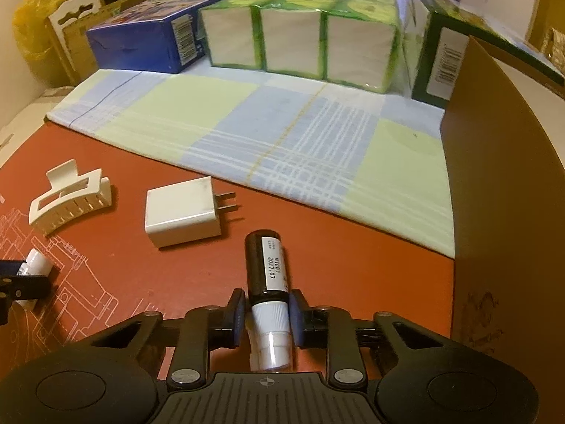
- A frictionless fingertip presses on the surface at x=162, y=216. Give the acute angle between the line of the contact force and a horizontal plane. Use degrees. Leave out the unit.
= 88
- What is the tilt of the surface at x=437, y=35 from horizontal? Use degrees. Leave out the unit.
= 89
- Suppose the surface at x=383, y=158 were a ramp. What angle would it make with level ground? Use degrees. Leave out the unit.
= 0
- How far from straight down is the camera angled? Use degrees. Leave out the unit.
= 36
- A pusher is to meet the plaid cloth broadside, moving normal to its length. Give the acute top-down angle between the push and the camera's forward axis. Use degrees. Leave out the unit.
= 21
